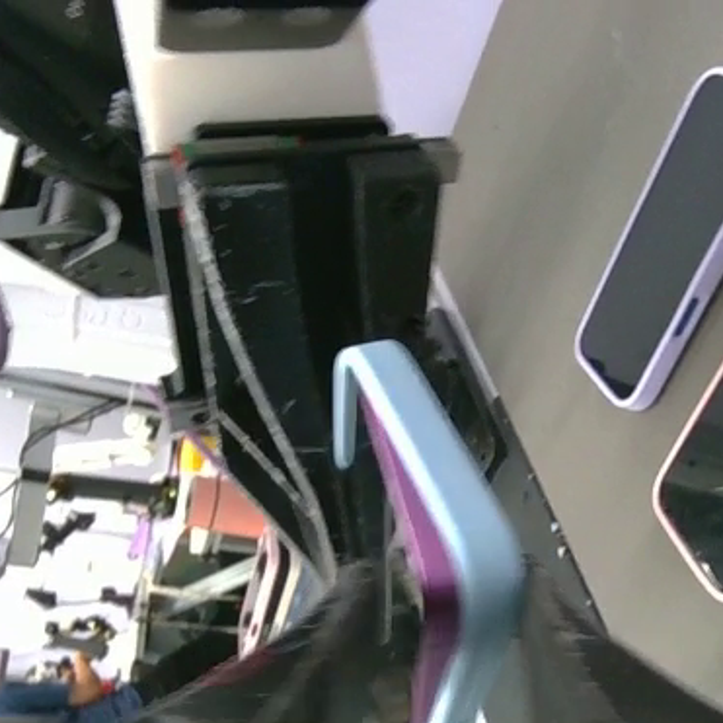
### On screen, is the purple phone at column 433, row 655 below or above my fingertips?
Below.

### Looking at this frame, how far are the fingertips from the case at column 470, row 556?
Approx. 0.9 inches.

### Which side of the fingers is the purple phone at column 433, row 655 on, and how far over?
Left by 0.1 inches.

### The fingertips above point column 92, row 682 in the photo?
Yes.

